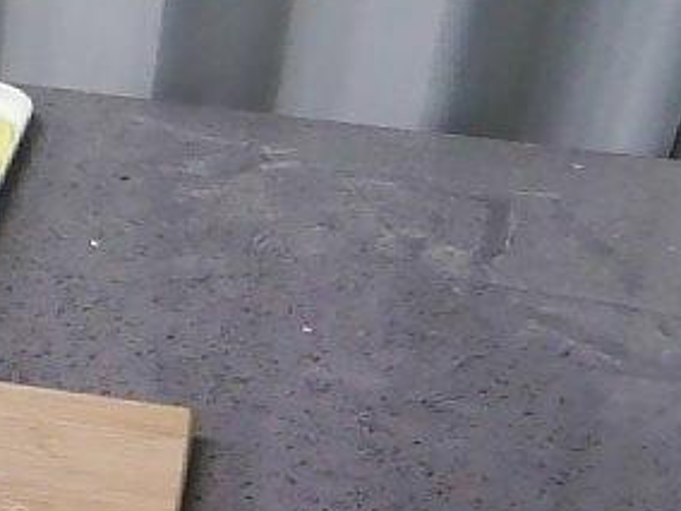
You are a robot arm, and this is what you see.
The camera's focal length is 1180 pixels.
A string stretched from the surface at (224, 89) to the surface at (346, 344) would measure 0.284 meters.
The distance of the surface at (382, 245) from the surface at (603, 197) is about 0.159 meters.
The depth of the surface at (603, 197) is 0.704 meters.
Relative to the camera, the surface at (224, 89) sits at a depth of 0.758 meters.
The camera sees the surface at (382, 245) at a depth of 0.611 meters.
